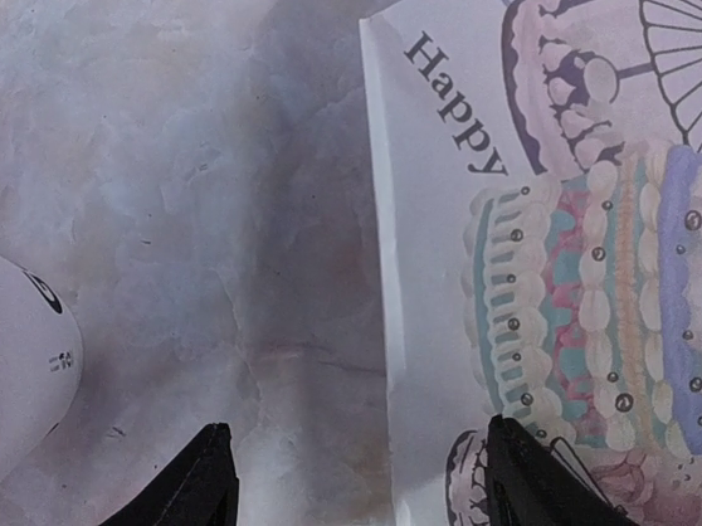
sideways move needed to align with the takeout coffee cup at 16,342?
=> 77 mm left
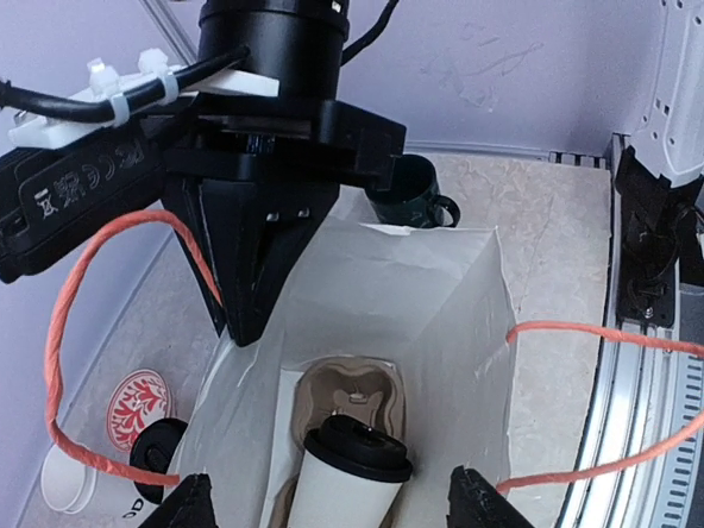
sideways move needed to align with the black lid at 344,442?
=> 13 mm right
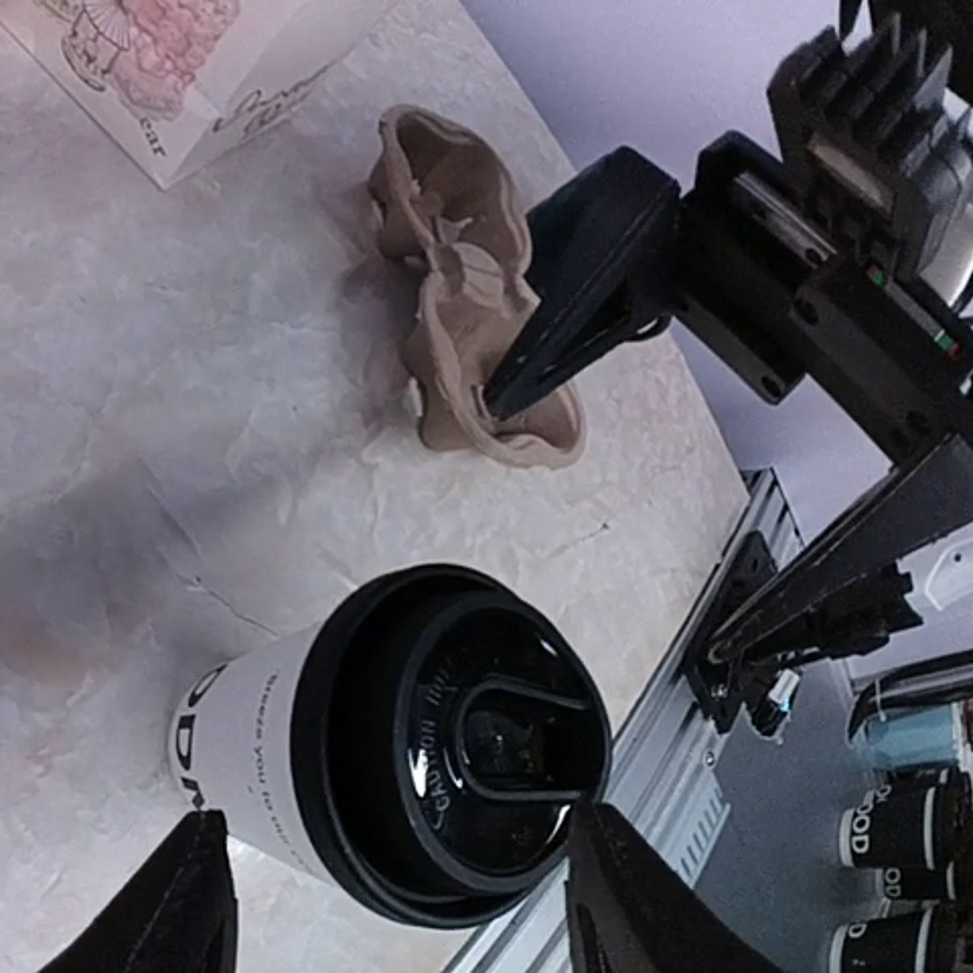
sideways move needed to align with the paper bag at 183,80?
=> 84 mm left
